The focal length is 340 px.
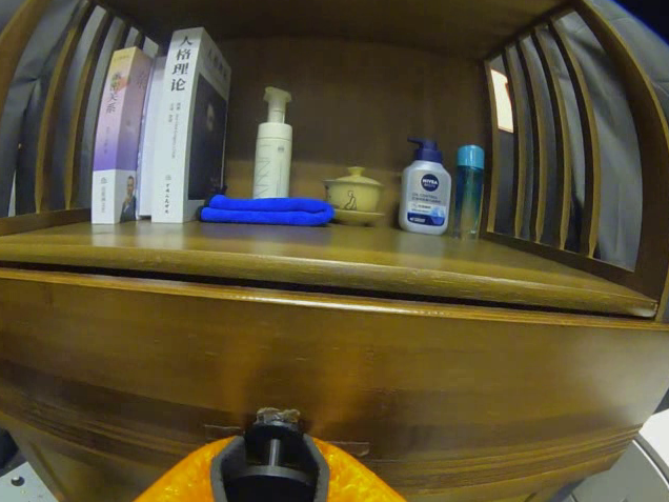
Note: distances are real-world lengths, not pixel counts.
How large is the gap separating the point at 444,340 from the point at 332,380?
2.09 inches

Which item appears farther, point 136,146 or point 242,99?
point 242,99

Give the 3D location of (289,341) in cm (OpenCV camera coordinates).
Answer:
(-1.8, 4.3, 13.6)

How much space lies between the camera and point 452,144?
0.490 m

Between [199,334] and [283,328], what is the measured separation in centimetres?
3.7

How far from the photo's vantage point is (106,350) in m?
0.130

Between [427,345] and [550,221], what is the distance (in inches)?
11.55

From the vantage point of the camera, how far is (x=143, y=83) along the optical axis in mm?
297

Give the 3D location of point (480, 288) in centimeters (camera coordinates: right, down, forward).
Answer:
(7.2, 1.8, 15.8)

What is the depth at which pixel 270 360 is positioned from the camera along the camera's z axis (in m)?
0.136

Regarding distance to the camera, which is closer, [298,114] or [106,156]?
[106,156]

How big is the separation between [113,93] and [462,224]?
436mm

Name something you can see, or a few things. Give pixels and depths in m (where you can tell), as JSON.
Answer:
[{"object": "dark drawer knob", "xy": [272, 454]}, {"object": "teal bottle", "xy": [469, 188], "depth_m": 0.414}, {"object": "blue cloth", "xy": [267, 206], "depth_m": 0.340}, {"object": "worktop", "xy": [315, 262], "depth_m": 0.161}]

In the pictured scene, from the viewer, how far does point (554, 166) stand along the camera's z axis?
1.057 ft

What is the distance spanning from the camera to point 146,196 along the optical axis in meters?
0.325

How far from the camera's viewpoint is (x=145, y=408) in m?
0.133

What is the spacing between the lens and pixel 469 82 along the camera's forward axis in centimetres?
47.3

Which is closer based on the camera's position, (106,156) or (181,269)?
(181,269)
